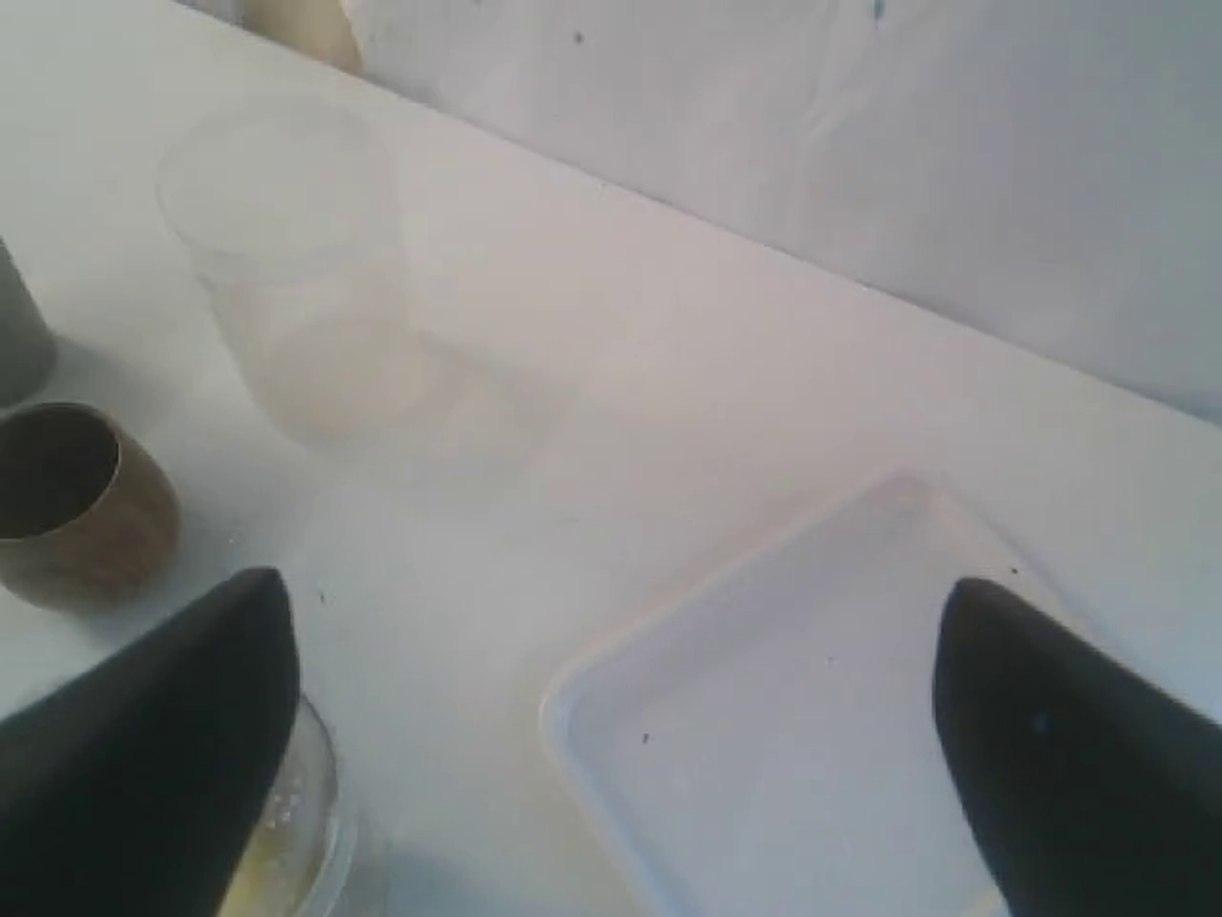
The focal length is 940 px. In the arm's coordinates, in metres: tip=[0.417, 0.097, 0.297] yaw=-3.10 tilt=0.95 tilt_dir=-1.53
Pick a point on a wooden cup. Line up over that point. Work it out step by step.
Wooden cup: at (86, 514)
Where the gripper would land: below the image
Offset right in the image: about -0.199 m
Offset up in the image: about 0.134 m
Image right, in the arm's axes = (cos(yaw), sin(yaw)) = (cos(-3.10), sin(-3.10)) = (-0.999, -0.042)
Image up, in the arm's axes = (-sin(yaw), cos(yaw)) = (0.042, -0.999)
Move = offset right * image right + offset up * image up = -0.199 * (-0.999, -0.042) + 0.134 * (0.042, -0.999) = (0.204, -0.126) m
Target = tip + move = (0.417, 0.097) + (0.204, -0.126) = (0.621, -0.029) m
Distance to move = sqrt(0.204^2 + (-0.126)^2) = 0.240 m
Lined up before moving (within 0.02 m)? 0.240 >= 0.02, so no
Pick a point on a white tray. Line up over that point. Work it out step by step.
White tray: at (749, 753)
Where the gripper would land: below the image
Offset right in the image: about 0.066 m
Offset up in the image: about 0.068 m
Image right, in the arm's axes = (cos(yaw), sin(yaw)) = (cos(-3.10), sin(-3.10)) = (-0.999, -0.042)
Image up, in the arm's axes = (-sin(yaw), cos(yaw)) = (0.042, -0.999)
Move = offset right * image right + offset up * image up = 0.066 * (-0.999, -0.042) + 0.068 * (0.042, -0.999) = (-0.063, -0.071) m
Target = tip + move = (0.417, 0.097) + (-0.063, -0.071) = (0.354, 0.026) m
Distance to move = sqrt((-0.063)^2 + (-0.071)^2) = 0.095 m
Lined up before moving (within 0.02 m)? 0.095 >= 0.02, so no
